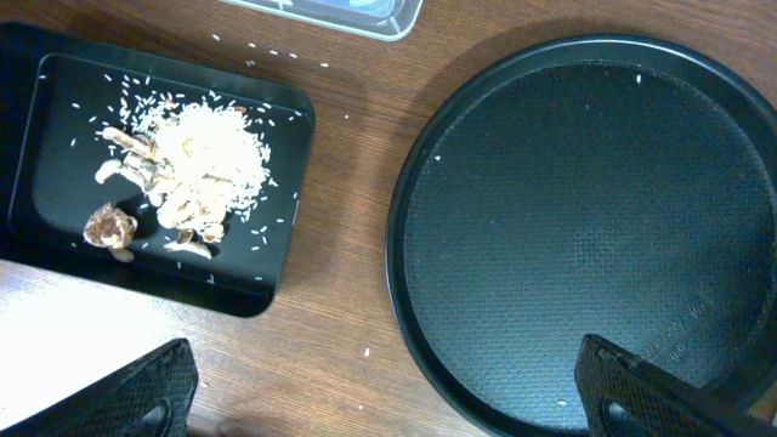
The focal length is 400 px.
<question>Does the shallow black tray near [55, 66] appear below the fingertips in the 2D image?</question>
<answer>no</answer>
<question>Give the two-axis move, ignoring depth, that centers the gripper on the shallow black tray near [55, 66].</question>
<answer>left 29.6 cm, up 4.2 cm</answer>
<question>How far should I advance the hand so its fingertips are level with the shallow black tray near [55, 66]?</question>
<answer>~29.9 cm</answer>
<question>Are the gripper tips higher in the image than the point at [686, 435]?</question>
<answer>yes</answer>
